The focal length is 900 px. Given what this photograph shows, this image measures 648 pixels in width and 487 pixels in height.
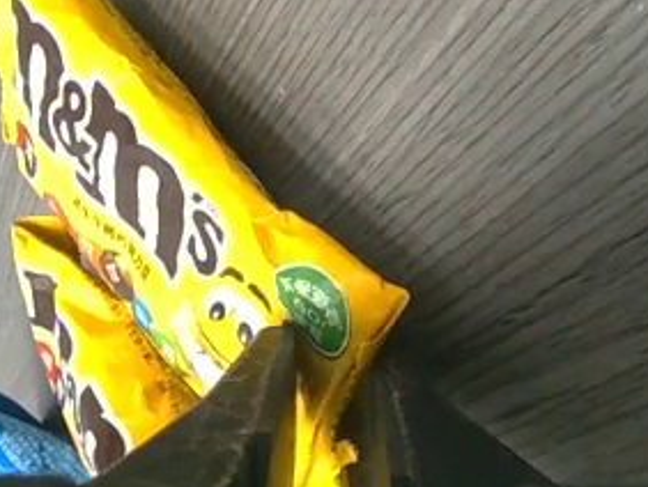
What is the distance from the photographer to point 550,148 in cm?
11.4

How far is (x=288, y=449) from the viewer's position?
3.66 inches

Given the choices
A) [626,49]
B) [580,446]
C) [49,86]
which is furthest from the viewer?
[49,86]

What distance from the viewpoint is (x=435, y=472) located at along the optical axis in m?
0.086

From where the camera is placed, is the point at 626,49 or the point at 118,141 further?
the point at 118,141

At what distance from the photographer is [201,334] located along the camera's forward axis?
16.2 centimetres

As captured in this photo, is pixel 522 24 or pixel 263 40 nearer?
pixel 522 24

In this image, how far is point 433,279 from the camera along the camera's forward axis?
13.8 centimetres

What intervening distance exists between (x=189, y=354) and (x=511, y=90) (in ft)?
0.274

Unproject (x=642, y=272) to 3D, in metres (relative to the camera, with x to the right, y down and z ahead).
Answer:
(0.039, 0.004, 0.108)

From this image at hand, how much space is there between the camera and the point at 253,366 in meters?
0.124

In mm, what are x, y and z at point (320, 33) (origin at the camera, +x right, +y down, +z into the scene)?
(0, -33, 142)

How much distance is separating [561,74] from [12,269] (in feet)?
0.773

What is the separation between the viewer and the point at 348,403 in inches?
5.64

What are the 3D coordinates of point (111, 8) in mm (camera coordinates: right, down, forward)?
(-41, -46, 176)

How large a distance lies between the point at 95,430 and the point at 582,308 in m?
0.120

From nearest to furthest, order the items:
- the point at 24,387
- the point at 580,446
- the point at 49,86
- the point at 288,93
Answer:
the point at 580,446 < the point at 288,93 < the point at 49,86 < the point at 24,387

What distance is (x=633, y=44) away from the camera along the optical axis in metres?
0.100

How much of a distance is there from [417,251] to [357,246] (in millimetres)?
15

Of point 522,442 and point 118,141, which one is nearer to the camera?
point 522,442

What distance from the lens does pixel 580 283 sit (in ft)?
0.382

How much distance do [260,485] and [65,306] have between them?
0.447ft

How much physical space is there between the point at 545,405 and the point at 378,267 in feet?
0.119
